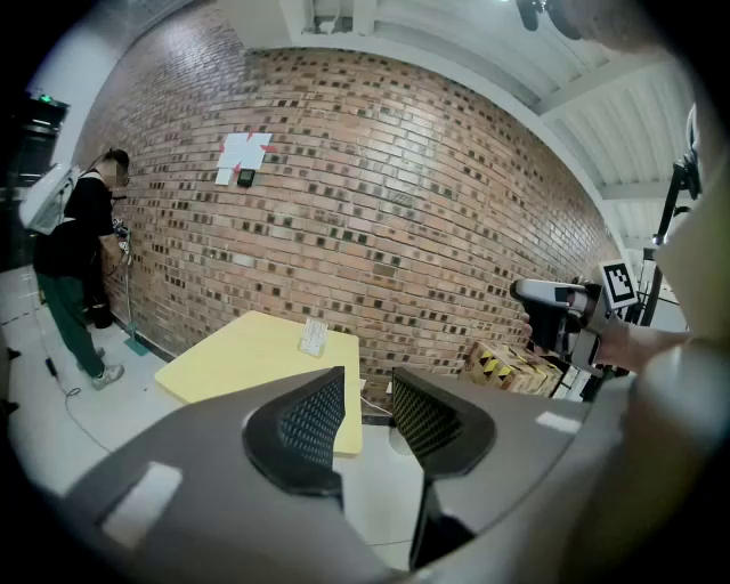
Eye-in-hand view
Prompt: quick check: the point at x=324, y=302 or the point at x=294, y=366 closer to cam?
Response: the point at x=294, y=366

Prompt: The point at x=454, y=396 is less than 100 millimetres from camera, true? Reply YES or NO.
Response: YES

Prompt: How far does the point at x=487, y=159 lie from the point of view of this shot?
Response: 748 millimetres

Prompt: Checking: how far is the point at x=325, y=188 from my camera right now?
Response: 742 millimetres

